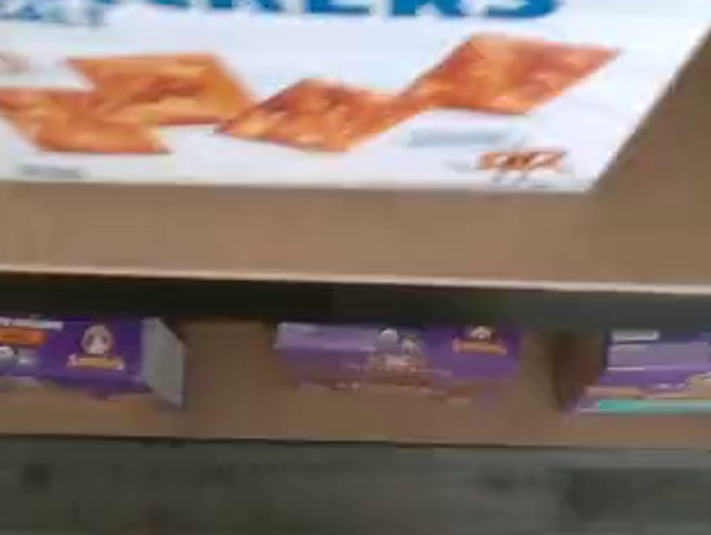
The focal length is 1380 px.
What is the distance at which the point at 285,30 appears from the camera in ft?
0.709

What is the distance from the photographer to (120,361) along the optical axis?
2.508ft

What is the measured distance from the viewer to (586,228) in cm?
31.5

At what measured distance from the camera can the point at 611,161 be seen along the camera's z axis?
1.043 feet

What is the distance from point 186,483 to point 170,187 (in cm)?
73.4

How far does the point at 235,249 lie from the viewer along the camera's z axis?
31.6cm

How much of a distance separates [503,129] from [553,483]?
2.583 ft

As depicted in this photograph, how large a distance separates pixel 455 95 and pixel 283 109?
0.032m

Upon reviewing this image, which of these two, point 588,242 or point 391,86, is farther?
point 588,242

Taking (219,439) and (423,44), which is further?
(219,439)

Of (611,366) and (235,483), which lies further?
(235,483)

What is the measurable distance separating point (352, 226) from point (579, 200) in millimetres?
52

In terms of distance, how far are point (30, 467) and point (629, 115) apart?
841 mm

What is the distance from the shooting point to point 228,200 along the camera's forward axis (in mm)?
317

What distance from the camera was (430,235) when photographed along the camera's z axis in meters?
0.315

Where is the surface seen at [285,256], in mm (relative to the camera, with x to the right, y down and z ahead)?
(-16, -3, 315)

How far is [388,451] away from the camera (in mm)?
1028

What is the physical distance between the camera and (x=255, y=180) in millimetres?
308

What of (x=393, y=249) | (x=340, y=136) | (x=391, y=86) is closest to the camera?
(x=391, y=86)

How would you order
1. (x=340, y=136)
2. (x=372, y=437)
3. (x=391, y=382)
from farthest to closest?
(x=372, y=437)
(x=391, y=382)
(x=340, y=136)

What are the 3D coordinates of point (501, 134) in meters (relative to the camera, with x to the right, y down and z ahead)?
(0.028, -0.026, 0.269)

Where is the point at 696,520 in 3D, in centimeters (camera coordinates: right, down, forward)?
(25.3, 18.7, 101.4)

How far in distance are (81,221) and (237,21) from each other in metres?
0.116
